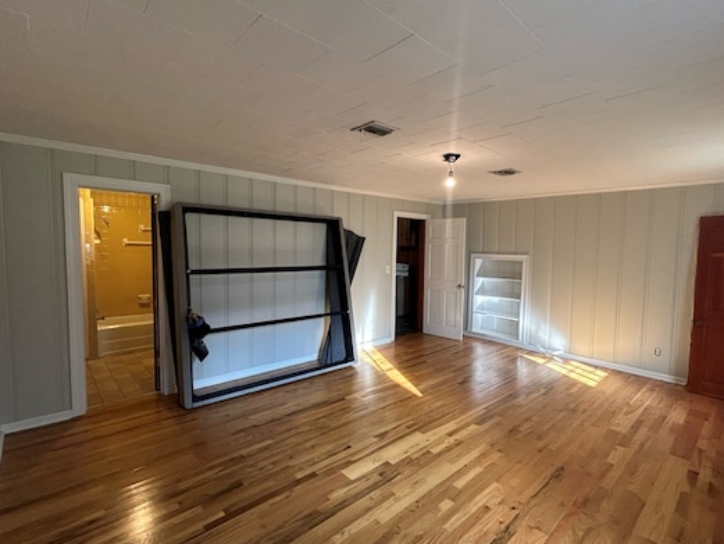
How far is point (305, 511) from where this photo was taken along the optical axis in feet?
7.27

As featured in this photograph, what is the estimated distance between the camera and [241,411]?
3551mm

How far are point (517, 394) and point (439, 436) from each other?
1.33m

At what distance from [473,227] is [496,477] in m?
4.47

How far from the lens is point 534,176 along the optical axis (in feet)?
13.3

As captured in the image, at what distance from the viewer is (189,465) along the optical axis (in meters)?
2.69

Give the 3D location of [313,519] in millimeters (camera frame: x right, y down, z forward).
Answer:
(-268, 1392, 2150)

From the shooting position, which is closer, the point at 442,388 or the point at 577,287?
the point at 442,388

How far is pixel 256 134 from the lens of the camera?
112 inches

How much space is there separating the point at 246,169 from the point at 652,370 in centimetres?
530

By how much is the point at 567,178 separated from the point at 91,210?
6257 millimetres

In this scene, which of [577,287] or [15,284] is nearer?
[15,284]

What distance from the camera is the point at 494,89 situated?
76.4 inches

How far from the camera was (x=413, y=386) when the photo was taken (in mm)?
4201

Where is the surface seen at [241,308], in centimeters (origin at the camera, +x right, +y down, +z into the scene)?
(-133, 40, 428)

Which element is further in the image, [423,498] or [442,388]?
[442,388]

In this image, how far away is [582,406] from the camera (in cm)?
364

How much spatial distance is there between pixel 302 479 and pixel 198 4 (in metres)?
2.59

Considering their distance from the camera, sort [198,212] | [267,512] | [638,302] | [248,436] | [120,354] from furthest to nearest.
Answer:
[120,354] → [638,302] → [198,212] → [248,436] → [267,512]

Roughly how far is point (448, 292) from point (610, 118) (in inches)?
166

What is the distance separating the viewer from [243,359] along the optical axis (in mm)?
4353

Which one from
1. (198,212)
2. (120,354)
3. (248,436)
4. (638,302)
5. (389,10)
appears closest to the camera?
(389,10)

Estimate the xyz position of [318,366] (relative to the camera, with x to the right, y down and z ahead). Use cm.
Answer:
(-51, 115, 465)
